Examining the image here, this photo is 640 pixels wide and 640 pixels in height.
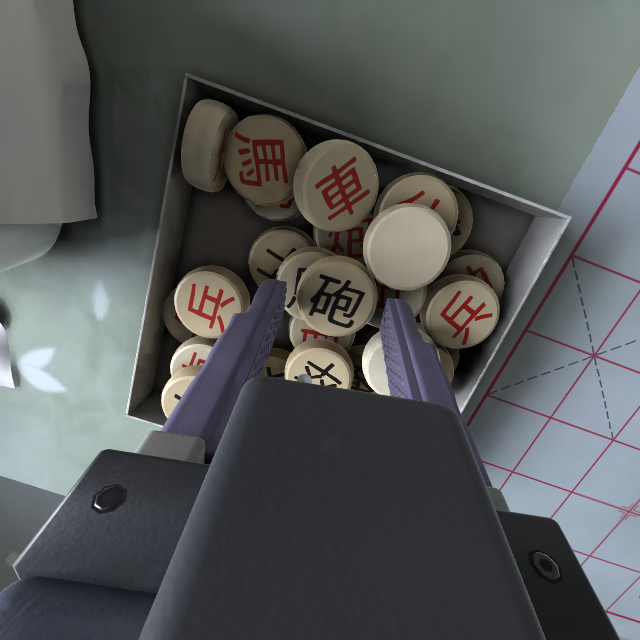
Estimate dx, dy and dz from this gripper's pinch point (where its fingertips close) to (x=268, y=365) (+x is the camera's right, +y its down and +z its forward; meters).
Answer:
(-0.038, 0.035, 0.049)

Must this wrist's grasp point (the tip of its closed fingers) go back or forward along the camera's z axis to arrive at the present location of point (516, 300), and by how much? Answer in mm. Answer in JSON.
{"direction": "forward", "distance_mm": 19}

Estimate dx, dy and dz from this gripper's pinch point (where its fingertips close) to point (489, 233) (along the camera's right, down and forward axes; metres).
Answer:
(0.089, -0.042, 0.032)

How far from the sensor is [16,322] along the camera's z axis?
23.4 centimetres

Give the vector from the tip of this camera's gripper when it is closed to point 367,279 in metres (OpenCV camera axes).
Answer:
(0.016, -0.012, -0.001)

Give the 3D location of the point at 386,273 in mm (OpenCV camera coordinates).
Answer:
(31, -22, 166)

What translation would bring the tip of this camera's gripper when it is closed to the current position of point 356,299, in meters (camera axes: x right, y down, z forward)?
(0.011, -0.003, 0.003)

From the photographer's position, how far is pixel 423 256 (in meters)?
0.163

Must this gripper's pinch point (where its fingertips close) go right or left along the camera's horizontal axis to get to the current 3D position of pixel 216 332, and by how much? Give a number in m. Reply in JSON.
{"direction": "left", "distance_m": 0.064}

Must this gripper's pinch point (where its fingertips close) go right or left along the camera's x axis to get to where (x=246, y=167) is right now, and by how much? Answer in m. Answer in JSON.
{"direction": "left", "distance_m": 0.041}

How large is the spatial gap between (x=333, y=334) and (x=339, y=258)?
0.124ft

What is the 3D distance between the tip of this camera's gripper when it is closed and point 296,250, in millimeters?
40

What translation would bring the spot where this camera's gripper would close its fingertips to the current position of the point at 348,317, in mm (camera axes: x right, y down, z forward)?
(7, 6, 6)

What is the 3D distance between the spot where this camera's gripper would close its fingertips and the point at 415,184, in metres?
0.068

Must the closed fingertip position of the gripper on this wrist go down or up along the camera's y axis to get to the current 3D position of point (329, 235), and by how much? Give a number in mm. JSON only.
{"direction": "up", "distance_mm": 38}

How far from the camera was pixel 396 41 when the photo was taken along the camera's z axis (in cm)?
17.4

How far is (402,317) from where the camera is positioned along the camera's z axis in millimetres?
147

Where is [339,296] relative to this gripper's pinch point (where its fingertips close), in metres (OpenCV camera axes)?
(0.003, -0.004, 0.003)

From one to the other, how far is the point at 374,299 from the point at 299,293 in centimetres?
3.6

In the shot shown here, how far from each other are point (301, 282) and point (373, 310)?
0.123 ft
